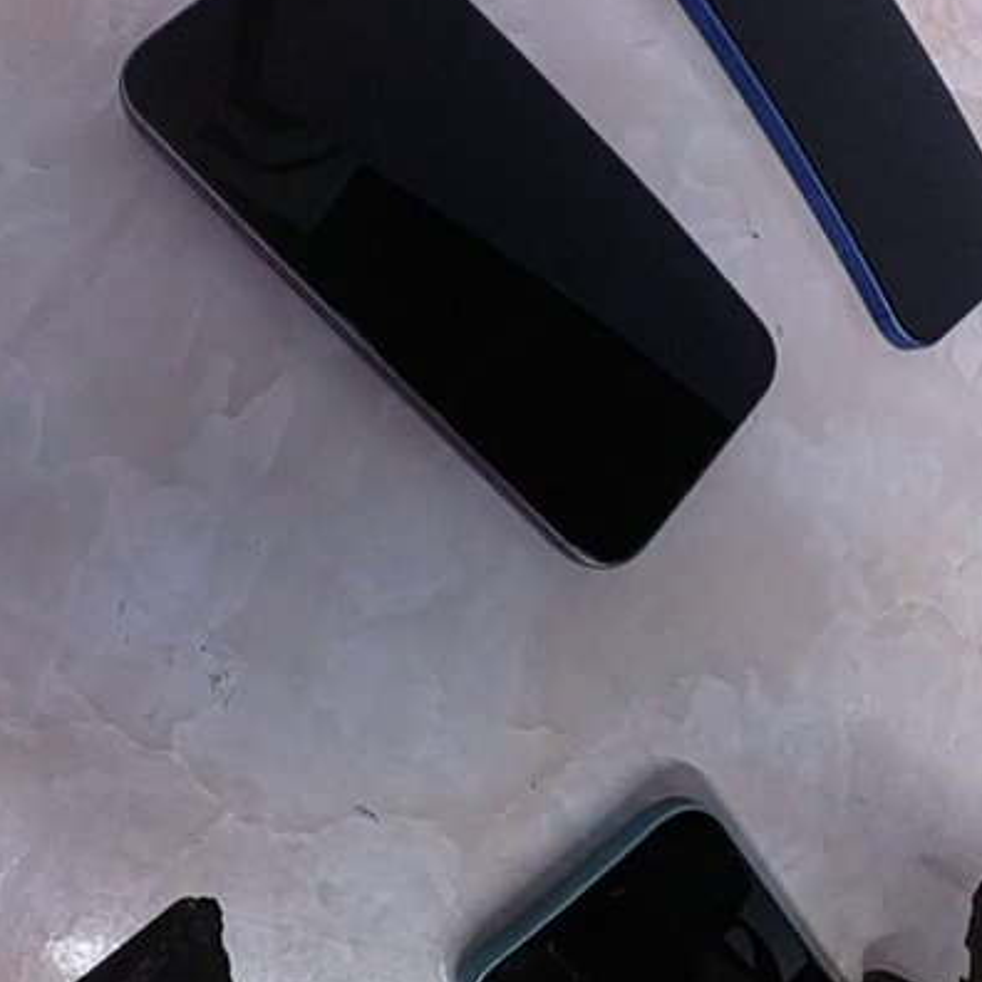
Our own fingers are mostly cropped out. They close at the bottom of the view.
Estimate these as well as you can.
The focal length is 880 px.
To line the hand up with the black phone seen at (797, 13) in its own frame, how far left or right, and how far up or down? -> To line the gripper up with the black phone seen at (797, 13) in its own frame, it should move 0.056 m right and 0.119 m up.
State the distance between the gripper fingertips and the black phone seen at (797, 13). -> About 0.224 m from the black phone seen at (797, 13).
